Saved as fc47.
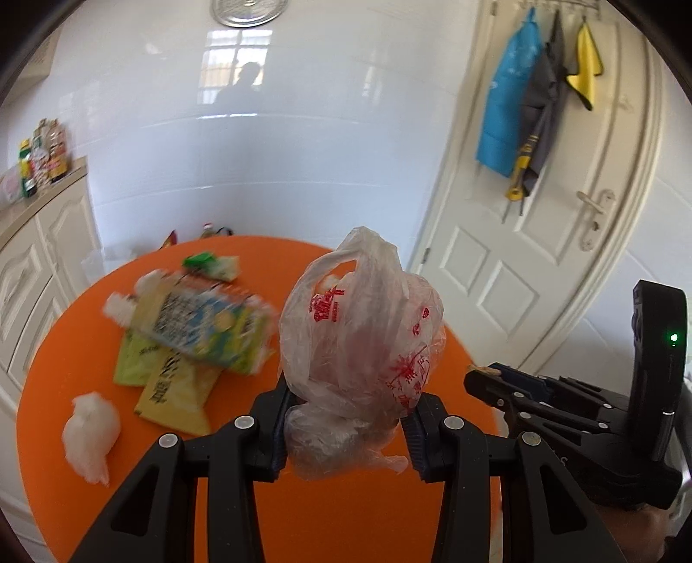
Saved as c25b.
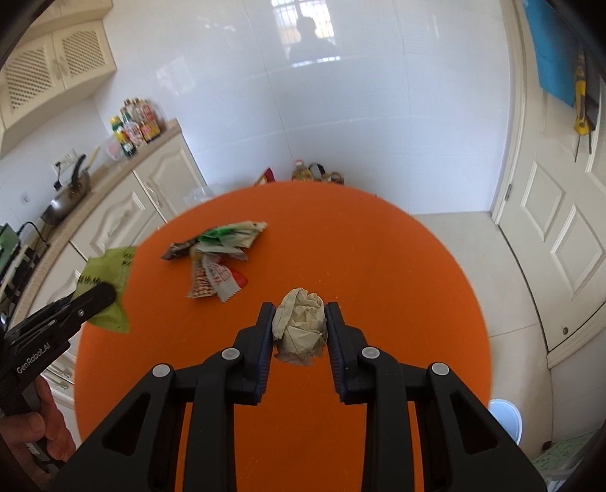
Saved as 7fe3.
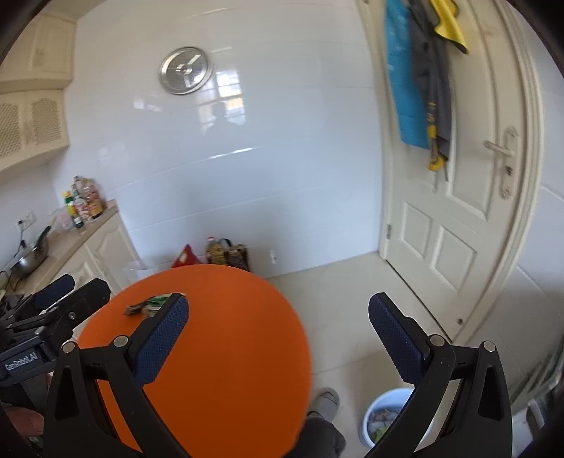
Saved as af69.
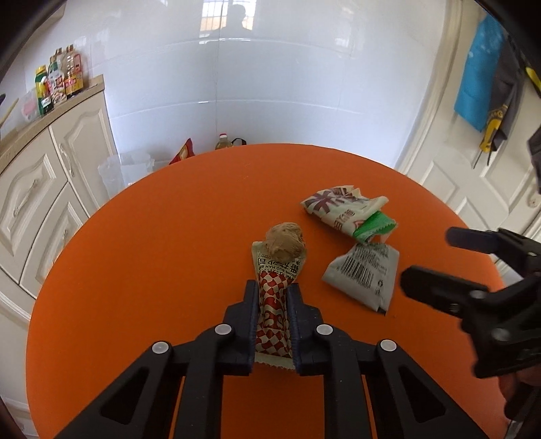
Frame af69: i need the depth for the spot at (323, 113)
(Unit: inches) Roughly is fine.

39 in.

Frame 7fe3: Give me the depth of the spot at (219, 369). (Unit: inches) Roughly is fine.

11 in.

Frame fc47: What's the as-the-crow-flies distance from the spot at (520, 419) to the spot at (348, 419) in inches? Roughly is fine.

4 in.

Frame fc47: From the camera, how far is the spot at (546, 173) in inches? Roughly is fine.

30 in.

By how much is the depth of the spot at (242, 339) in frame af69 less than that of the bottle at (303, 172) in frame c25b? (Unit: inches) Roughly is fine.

38 in.

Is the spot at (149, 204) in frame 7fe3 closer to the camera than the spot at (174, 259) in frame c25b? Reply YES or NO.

NO.

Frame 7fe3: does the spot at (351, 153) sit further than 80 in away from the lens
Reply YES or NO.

NO.

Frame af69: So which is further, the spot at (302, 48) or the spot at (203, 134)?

The spot at (203, 134).

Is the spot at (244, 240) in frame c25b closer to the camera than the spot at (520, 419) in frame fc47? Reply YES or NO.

NO.

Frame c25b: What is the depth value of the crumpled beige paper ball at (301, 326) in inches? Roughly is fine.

4 in.

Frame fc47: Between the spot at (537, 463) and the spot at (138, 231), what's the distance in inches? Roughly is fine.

56 in.

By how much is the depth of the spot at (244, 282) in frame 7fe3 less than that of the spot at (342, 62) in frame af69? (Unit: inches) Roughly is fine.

11 in.

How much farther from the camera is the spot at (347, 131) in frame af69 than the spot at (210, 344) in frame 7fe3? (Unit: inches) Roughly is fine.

29 in.

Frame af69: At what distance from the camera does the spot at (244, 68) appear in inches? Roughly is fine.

29 in.

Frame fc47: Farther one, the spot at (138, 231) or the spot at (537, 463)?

The spot at (138, 231).

